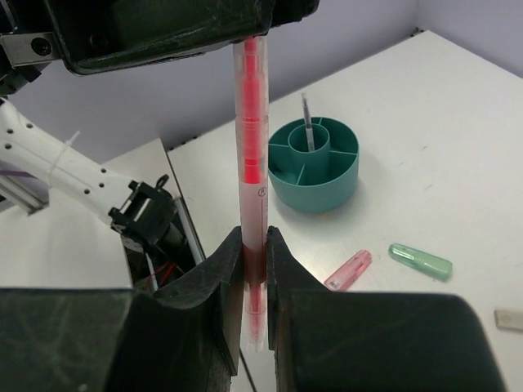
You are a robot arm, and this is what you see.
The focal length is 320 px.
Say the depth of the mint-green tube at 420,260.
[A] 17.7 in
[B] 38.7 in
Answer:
[A] 17.7 in
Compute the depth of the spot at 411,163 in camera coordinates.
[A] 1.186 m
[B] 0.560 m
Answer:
[B] 0.560 m
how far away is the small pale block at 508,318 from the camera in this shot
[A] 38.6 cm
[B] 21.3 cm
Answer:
[A] 38.6 cm
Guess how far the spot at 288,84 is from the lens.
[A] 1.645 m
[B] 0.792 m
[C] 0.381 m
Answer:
[B] 0.792 m
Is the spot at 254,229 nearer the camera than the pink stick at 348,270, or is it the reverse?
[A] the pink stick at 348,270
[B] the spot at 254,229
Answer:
[B] the spot at 254,229
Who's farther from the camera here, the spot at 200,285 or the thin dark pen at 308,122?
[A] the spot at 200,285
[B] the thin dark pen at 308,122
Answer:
[B] the thin dark pen at 308,122
